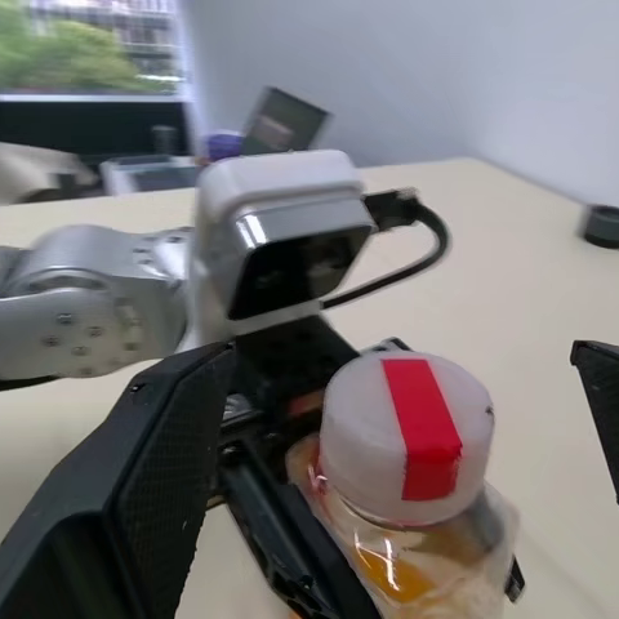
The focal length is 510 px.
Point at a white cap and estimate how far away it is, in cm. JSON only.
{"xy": [406, 431], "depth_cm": 10.3}
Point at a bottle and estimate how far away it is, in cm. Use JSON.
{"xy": [390, 476], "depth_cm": 10.2}
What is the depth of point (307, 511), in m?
0.130
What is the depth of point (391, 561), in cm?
11.3
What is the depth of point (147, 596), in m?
0.063
